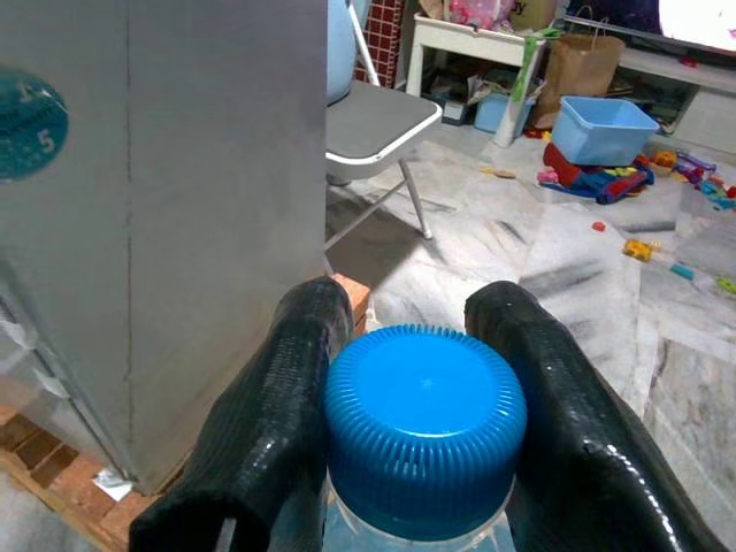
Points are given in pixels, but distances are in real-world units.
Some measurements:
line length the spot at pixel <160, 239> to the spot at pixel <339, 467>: 18 inches.
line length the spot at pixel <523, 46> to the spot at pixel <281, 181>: 56 inches.
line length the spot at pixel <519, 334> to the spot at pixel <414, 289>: 47 inches.
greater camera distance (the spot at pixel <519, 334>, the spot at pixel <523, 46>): The spot at pixel <523, 46>.
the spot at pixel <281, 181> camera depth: 25 inches.
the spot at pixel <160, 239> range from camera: 18 inches.
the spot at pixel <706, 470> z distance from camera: 38 inches.
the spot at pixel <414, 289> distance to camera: 49 inches.
